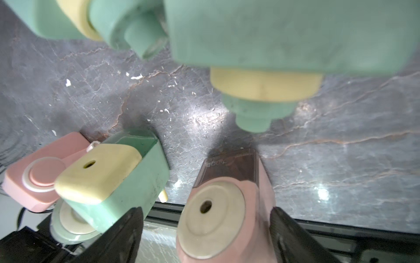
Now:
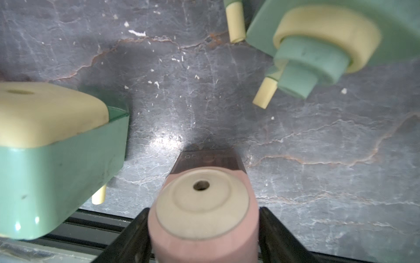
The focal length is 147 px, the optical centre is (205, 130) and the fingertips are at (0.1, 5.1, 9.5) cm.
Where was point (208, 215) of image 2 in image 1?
[210, 236]
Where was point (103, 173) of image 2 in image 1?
[155, 189]
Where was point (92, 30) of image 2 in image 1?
[112, 88]
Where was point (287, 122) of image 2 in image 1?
[306, 105]
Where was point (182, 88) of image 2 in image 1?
[186, 107]
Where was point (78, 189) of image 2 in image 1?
[141, 207]
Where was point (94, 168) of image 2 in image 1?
[146, 189]
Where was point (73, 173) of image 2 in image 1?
[133, 201]
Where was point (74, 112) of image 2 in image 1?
[115, 168]
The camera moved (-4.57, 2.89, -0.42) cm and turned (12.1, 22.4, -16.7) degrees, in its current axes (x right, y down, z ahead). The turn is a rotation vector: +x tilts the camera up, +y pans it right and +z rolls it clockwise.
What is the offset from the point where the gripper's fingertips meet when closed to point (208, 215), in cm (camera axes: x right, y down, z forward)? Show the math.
In image 1: (210, 236)
Lens distortion: small
Corrected for the turn = (210, 236) rotated by (-12.1, -22.4, 16.7) degrees = (95, 298)
Shift in x = 95 - 208 = -113 px
Pixels from centre = 95 - 205 = -110 px
Depth = (focal length * move right - pixels from centre * move ahead) / shift = (147 * (-4.57) - (-110) * (-0.42)) / (-113) = (-671.79 - 46.2) / (-113) = -717.99 / (-113) = 6.4 cm
Right of the camera ~ 0.1 cm
Down from the camera ~ 3.4 cm
Offset = (right, down, depth) - fingertips = (0.1, 3.4, 6.4) - (0.1, 5.1, 9.5) = (0.0, -1.7, -3.1) cm
If I closed now, would that point be between the fingertips? no
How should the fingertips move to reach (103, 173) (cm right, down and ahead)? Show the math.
In image 1: (155, 189)
Lens distortion: small
Corrected for the turn = (155, 189) rotated by (-12.1, -22.4, 16.7) degrees = (33, 219)
Shift in x = 33 - 103 = -70 px
Pixels from centre = 33 - 205 = -172 px
Depth = (focal length * move right - pixels from centre * move ahead) / shift = (147 * (-4.57) - (-172) * (-0.42)) / (-70) = (-671.79 - 72.24) / (-70) = -744.03 / (-70) = 10.6 cm
Right of the camera ~ -7.4 cm
Down from the camera ~ 2.9 cm
Offset = (right, down, depth) - fingertips = (-7.4, 2.9, 10.6) - (0.1, 5.1, 9.5) = (-7.5, -2.2, 1.1) cm
If I closed now, would that point be between the fingertips? no
